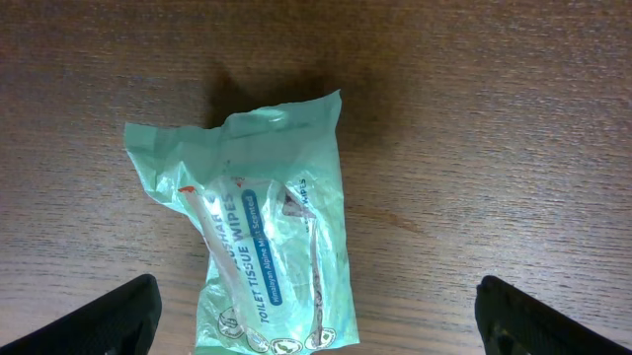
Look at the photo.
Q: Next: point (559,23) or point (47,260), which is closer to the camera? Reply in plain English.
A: It looks like point (559,23) is nearer.
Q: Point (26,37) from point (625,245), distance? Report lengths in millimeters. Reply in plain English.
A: Straight line: 262 mm.
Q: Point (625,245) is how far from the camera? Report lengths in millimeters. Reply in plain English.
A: About 133 mm.
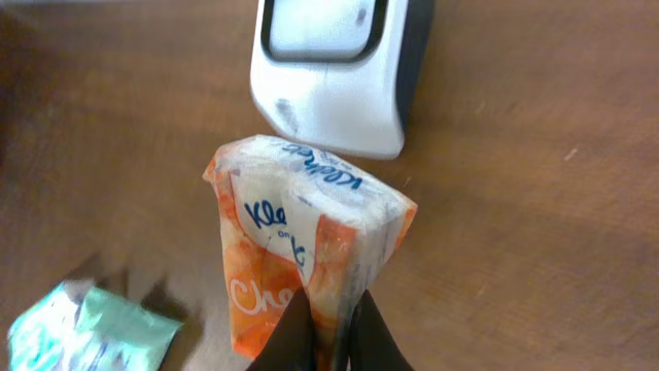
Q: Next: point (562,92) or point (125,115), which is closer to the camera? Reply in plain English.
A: It looks like point (562,92) is nearer.
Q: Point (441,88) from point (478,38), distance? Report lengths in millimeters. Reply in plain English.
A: Straight line: 39 mm.
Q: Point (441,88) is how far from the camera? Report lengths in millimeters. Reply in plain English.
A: About 209 mm.
